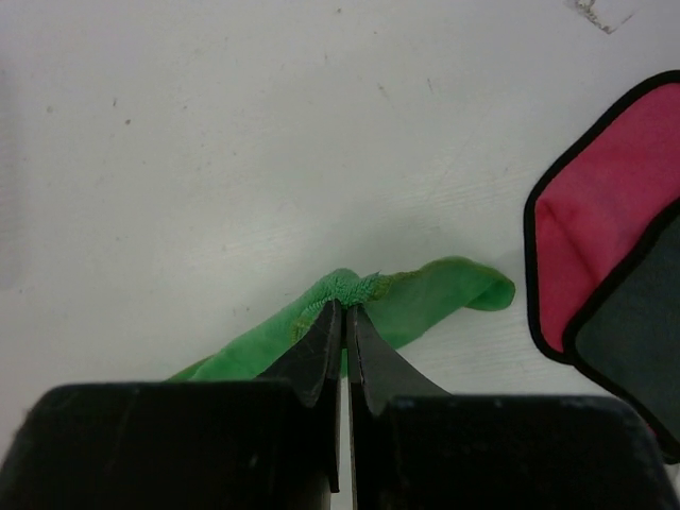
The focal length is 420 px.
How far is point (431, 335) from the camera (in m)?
0.369
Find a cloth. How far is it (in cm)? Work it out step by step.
Position in the image: (596, 201)
Edge pixels: (548, 170), (641, 232)
Size in the image = sqrt((641 - 548)^2 + (232 - 170)^2) = 112 px
Real size ≈ 8.2 cm
Distance = focal length * real size / size in the image = 420 * 8.2 / 112 = 30.7 cm
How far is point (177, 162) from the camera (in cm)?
42.6
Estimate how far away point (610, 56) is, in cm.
32.0
